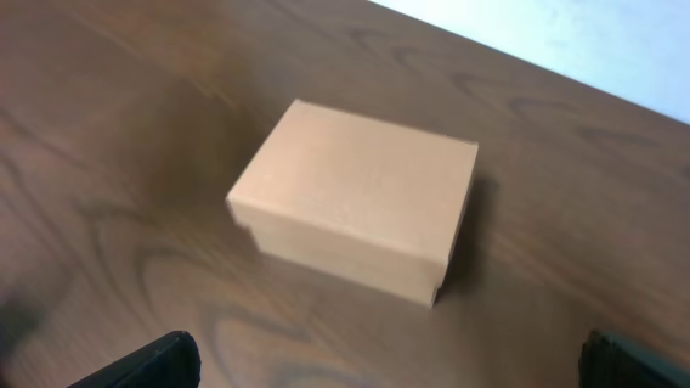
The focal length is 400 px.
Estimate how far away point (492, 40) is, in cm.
64.3
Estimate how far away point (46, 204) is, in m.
0.46
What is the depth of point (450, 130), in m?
0.54
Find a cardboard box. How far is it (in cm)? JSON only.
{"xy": [346, 196], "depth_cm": 34.1}
